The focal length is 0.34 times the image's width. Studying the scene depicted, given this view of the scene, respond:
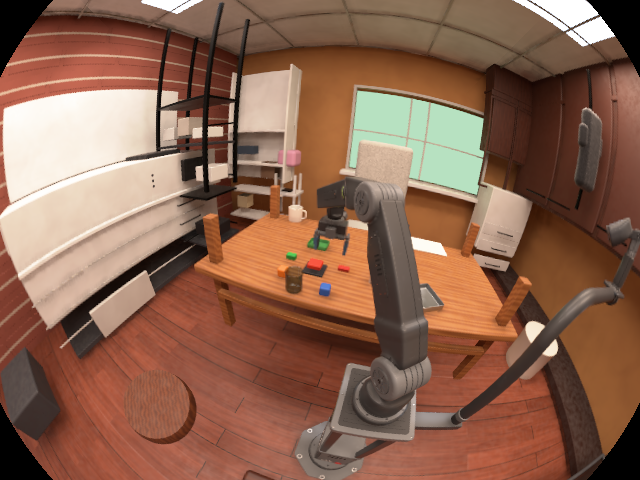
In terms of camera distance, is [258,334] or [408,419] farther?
[258,334]

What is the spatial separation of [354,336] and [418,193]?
2.720m

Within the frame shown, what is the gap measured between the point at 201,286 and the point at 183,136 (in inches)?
62.85

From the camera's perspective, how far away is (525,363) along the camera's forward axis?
0.662ft

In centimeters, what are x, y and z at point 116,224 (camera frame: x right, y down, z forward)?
(-161.7, -12.3, 117.7)

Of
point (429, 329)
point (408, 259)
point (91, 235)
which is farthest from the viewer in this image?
point (91, 235)

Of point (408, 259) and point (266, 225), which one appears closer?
point (408, 259)

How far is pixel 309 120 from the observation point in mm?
2957

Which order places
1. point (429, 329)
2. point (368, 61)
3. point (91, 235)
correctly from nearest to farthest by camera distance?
1. point (429, 329)
2. point (91, 235)
3. point (368, 61)

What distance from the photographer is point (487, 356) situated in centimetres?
133.6

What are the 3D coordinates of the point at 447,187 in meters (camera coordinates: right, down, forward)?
(1.911, -0.787, 2.793)

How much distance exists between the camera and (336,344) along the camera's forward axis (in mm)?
1547

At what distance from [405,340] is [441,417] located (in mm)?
332

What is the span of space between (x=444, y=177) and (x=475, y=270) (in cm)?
206.2

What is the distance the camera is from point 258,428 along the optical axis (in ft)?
2.903

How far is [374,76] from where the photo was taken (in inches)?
95.21

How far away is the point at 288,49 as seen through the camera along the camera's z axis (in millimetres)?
2492

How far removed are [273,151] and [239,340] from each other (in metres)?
2.429

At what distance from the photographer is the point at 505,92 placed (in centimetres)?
157.8

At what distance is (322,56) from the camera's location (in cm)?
245.0

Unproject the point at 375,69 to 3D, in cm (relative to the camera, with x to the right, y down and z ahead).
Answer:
(79.7, -245.0, 236.4)

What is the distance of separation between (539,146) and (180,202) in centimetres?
425.6

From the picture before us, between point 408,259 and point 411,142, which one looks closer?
point 408,259
